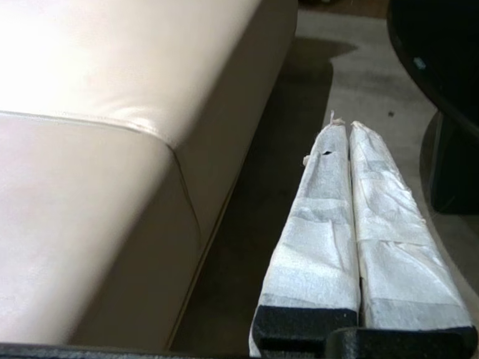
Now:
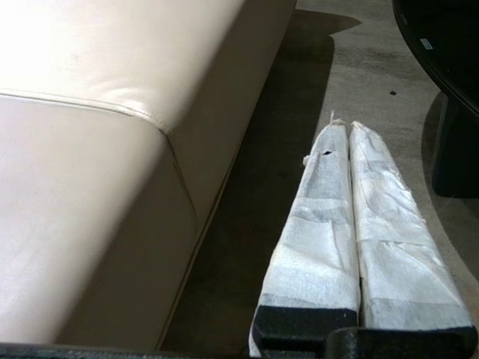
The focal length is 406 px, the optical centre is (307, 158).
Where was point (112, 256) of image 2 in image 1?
[122, 263]
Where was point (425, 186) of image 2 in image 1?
[424, 204]
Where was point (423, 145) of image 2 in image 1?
[421, 165]
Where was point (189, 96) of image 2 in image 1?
[195, 114]
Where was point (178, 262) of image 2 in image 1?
[182, 276]
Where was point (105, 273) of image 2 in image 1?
[115, 279]
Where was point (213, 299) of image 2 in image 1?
[216, 317]
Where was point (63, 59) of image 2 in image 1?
[76, 80]
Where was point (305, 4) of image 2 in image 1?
[305, 30]
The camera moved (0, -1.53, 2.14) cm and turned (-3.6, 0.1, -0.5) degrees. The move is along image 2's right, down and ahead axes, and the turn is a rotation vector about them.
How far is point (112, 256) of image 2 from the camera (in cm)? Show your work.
In image 1: (122, 263)
Lens distortion: small
Without the rotation = (122, 263) rotated by (3.6, -0.1, 0.5) degrees = (123, 235)
Shift in y = 235 - 256 = -21 px
Pixels from centre = 235 - 158 = 77 px
Depth = (focal length · move down - pixels from centre · move ahead) / shift = (406 · (-1.53) - 77 · 2.14) / (-21) = (-621.18 - 164.78) / (-21) = -785.96 / (-21) = 37.4 cm
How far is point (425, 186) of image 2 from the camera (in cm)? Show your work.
In image 1: (424, 204)
Lens distortion: small
Without the rotation = (424, 204) rotated by (3.6, -0.1, 0.5) degrees = (422, 179)
Shift in y = 179 - 186 = -7 px, too small to triangulate
Depth by eye ≈ 92.6 cm
